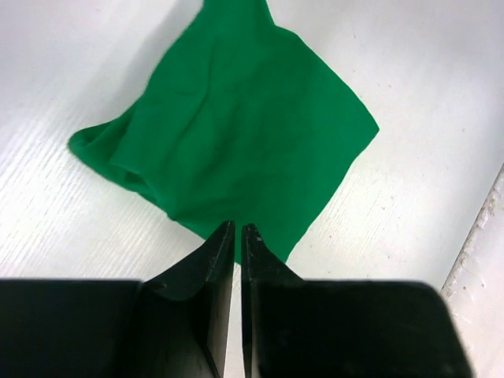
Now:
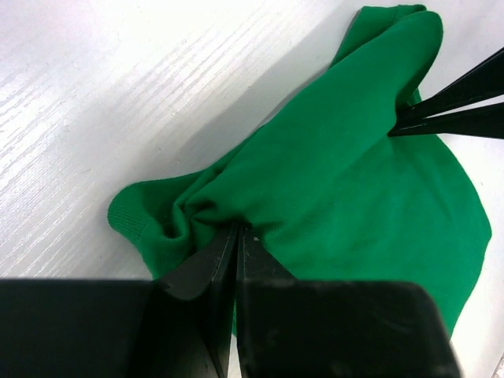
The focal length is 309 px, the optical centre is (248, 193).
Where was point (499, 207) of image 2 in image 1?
[419, 103]
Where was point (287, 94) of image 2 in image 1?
hidden
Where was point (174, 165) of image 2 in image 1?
[115, 108]
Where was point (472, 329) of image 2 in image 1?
[420, 211]
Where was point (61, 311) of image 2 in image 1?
on the gripper
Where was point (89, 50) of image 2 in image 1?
[54, 55]
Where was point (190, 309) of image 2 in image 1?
on the gripper
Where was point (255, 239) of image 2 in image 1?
on the gripper
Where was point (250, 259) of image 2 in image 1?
on the gripper
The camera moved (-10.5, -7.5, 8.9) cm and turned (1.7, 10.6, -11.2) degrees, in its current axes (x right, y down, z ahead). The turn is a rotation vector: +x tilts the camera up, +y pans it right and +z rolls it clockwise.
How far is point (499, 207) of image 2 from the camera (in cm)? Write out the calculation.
In image 1: (419, 103)
Lens distortion: small
Corrected for the turn = (419, 103) rotated by (-1.7, -10.6, 11.2) degrees = (362, 146)
Shift in x = 362 − 499 = -137 px
Pixels from centre = 362 − 248 = 114 px
Depth = (focal length × move right − pixels from centre × move ahead) ÷ shift = (309 × (-10.5) − 114 × 8.9) ÷ (-137) = (-3244.5 − 1014.6) ÷ (-137) = -4259.1 ÷ (-137) = 31.1 cm
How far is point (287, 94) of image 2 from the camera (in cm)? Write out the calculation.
In image 1: hidden, so can't triangulate
Estimated depth ≈ 16.5 cm
